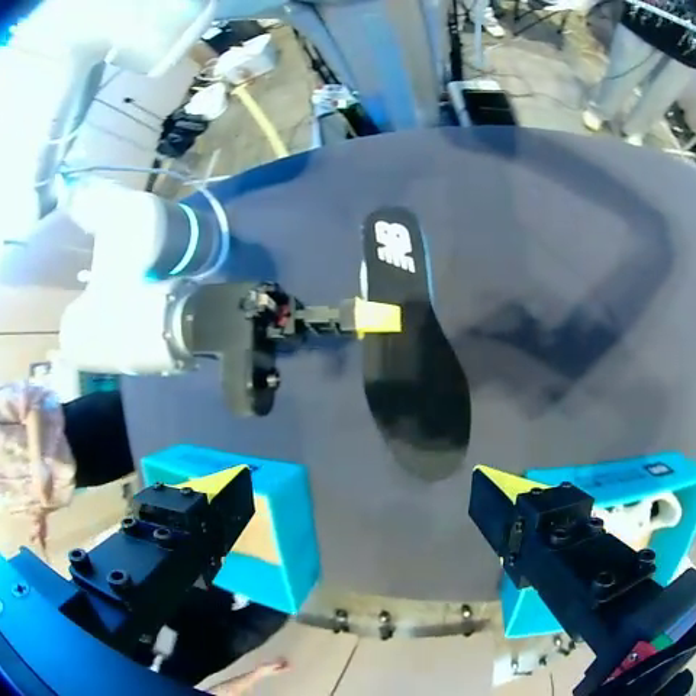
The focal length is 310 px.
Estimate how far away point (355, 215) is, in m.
0.516
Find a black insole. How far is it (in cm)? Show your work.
Position in the image: (412, 370)
Endpoints: (363, 358), (442, 334)
Size in pixels = sqrt((442 - 363)^2 + (358 - 334)^2) = 83 px
Real size ≈ 7.1 cm
Distance from the camera = focal length * real size / size in pixels = 310 * 7.1 / 83 = 26.5 cm
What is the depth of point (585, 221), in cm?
40.0
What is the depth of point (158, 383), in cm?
68.5
